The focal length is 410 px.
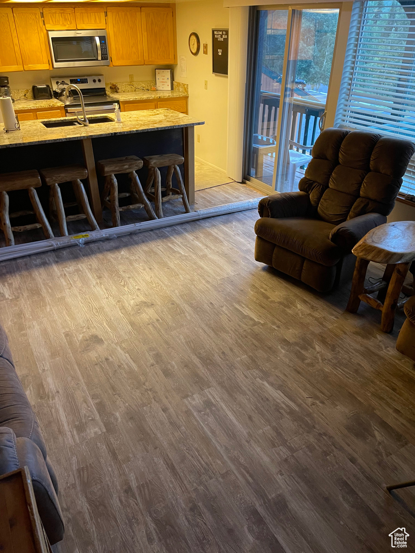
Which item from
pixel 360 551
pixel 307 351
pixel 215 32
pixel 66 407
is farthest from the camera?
pixel 215 32

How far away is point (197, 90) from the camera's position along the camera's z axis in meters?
6.05

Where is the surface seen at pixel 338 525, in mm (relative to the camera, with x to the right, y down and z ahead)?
(539, 1028, 1677)

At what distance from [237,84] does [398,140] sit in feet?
8.33

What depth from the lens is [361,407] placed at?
7.29 feet

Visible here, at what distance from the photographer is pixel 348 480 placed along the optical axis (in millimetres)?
1854

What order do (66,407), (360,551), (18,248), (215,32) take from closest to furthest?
(360,551), (66,407), (18,248), (215,32)

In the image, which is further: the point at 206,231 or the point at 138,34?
the point at 138,34

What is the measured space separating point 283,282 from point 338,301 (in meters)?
0.47

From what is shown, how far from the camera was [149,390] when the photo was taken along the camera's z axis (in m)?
2.34

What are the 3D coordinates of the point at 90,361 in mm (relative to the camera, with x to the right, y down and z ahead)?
(-735, 534, 2547)

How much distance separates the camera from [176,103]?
6355mm

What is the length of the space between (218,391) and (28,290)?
1844mm

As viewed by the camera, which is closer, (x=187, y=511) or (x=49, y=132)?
(x=187, y=511)

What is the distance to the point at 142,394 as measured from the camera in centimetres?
231

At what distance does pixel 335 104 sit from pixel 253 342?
255 cm

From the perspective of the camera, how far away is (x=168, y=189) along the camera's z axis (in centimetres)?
464

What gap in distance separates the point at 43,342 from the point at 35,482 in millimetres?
1552

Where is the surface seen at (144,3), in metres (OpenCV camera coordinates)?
(-0.92, -3.99, 5.95)

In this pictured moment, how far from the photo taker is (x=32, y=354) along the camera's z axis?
2.60 metres

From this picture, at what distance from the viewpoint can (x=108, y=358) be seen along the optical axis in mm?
2570

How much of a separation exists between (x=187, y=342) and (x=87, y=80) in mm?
5039

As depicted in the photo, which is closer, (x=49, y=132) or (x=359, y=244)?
(x=359, y=244)
